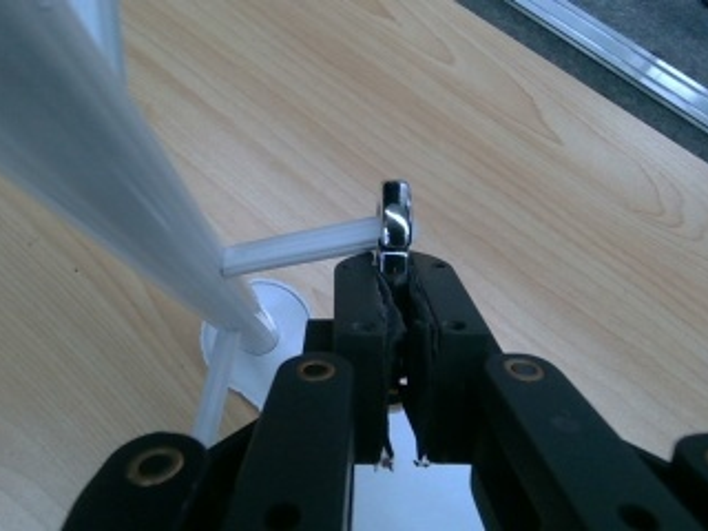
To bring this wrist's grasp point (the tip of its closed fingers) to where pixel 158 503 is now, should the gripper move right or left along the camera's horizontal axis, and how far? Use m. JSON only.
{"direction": "left", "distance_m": 0.029}

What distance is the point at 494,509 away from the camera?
0.229 ft

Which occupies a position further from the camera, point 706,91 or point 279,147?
point 706,91

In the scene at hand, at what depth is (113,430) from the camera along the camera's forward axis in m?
0.24

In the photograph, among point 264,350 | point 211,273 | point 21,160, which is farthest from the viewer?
point 264,350

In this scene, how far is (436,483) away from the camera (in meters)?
0.23

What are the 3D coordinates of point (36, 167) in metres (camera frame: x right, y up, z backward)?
(-0.042, 0.013, -0.063)

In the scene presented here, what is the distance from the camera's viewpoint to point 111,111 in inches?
2.47

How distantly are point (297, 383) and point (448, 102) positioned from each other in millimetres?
268

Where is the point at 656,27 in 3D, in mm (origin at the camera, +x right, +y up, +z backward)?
(669, 527, -1064)

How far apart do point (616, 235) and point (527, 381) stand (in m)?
0.24

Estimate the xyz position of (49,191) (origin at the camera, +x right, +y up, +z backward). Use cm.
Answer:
(-4.4, 1.1, -6.8)

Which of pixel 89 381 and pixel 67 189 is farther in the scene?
pixel 89 381

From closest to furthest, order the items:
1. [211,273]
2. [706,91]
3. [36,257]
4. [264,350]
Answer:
[211,273], [264,350], [36,257], [706,91]

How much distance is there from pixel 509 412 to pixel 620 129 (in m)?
0.29

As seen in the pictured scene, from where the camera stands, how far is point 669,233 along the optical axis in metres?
0.28

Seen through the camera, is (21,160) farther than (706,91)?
No

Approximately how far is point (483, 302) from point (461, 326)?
0.19 metres

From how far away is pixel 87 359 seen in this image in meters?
0.25

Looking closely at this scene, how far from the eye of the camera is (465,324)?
81 millimetres

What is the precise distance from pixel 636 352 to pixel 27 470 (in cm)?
31.8

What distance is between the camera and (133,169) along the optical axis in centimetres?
7.3

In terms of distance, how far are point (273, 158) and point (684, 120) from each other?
3.578 feet

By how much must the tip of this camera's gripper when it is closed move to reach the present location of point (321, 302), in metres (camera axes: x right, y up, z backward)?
(-0.025, -0.013, -0.149)

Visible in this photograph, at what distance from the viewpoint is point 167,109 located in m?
0.29

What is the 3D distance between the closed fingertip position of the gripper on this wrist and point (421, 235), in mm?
167

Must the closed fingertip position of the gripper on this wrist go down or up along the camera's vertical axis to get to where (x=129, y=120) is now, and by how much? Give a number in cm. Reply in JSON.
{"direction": "up", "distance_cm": 2.7}
